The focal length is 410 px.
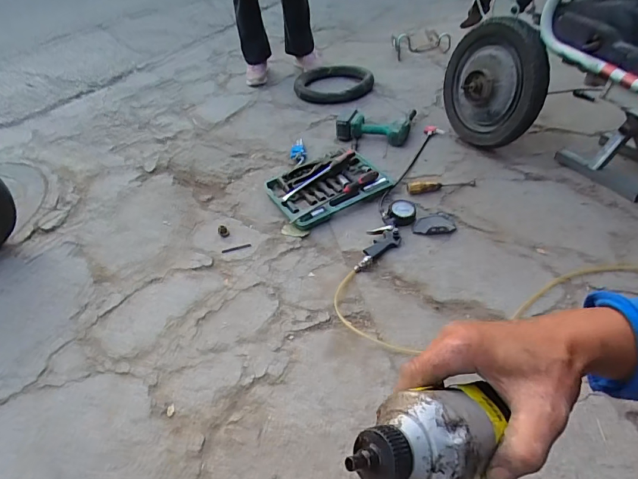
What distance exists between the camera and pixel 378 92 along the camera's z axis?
1668 mm

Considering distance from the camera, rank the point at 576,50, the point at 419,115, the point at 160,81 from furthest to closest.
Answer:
the point at 160,81 → the point at 419,115 → the point at 576,50

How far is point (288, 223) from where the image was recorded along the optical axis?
3.660ft

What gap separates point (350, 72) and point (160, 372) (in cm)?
149.6

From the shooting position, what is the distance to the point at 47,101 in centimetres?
196.0

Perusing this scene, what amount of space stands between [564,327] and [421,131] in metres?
1.236

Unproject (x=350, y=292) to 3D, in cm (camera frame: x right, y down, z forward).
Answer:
(7.1, 12.1, 92.6)

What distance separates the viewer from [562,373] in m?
0.266

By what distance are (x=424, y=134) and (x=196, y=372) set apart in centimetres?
105.7

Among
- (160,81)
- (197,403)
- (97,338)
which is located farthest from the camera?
(160,81)

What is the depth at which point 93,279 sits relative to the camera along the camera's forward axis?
104.5 centimetres

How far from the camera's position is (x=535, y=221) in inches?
40.20

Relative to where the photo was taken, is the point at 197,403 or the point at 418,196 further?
the point at 418,196

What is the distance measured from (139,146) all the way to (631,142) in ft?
5.203

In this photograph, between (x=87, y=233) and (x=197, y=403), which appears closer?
(x=197, y=403)

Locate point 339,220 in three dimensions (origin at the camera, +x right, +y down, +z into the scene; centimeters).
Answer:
(5.6, -5.3, 110.8)

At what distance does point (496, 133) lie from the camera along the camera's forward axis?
121.6 centimetres

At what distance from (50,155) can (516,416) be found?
69.72 inches

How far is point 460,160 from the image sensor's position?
127.5 centimetres

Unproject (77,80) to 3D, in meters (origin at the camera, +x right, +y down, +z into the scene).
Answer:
(-1.261, -0.829, 2.129)

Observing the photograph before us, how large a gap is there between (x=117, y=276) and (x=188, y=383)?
16.33 inches

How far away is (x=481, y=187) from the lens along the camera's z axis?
115.5 cm

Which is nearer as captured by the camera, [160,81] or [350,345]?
[350,345]
